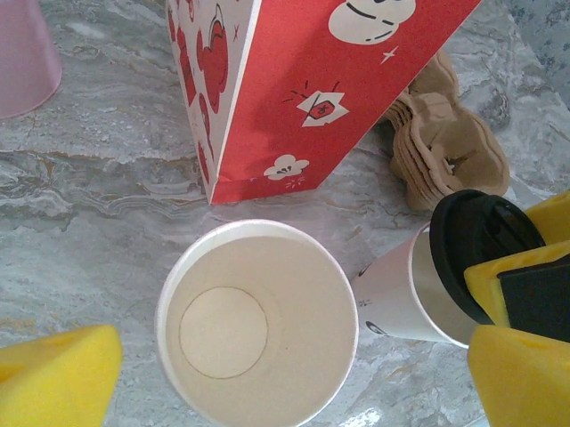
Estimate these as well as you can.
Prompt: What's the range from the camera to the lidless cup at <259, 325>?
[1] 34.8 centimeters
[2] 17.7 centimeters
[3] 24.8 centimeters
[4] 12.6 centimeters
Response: [3] 24.8 centimeters

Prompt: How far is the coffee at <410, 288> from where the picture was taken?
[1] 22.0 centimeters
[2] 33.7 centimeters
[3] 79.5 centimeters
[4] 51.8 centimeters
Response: [1] 22.0 centimeters

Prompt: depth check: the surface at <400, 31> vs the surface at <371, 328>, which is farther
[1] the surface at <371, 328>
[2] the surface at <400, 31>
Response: [1] the surface at <371, 328>

